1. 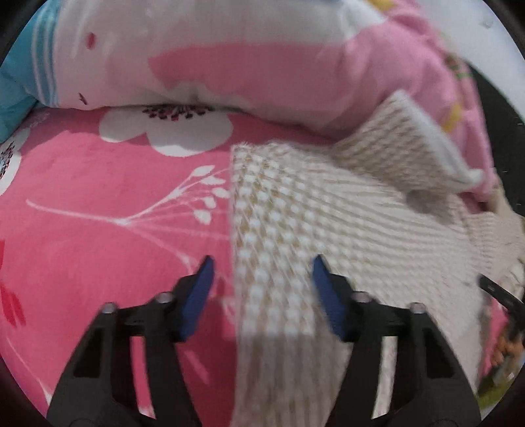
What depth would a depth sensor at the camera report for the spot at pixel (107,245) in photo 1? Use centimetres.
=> about 13.3 centimetres
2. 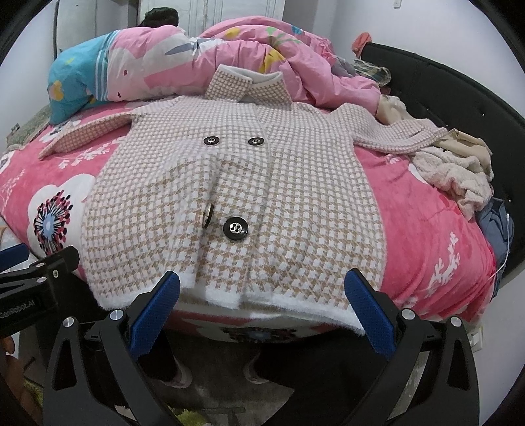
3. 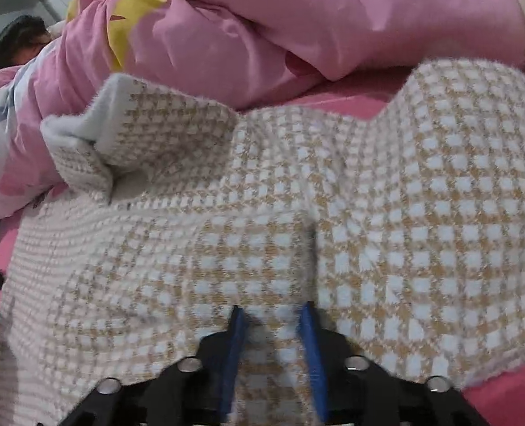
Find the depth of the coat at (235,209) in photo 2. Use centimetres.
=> about 23.3 centimetres
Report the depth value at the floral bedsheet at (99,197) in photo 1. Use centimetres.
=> about 15.4 centimetres
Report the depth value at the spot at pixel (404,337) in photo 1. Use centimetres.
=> about 5.4 centimetres
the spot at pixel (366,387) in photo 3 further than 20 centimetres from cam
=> no
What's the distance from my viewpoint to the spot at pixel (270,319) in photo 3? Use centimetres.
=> about 11.3 centimetres
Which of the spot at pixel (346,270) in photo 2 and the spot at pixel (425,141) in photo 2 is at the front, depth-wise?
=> the spot at pixel (346,270) in photo 2
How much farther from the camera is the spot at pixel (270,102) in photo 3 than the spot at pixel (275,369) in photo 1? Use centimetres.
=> 16.1 centimetres
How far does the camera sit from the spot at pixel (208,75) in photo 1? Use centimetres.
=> about 15.8 centimetres
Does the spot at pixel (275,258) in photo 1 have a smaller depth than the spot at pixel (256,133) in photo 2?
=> yes
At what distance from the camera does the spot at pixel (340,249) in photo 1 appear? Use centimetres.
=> about 15.6 centimetres
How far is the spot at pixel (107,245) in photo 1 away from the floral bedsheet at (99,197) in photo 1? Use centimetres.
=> about 5.8 centimetres
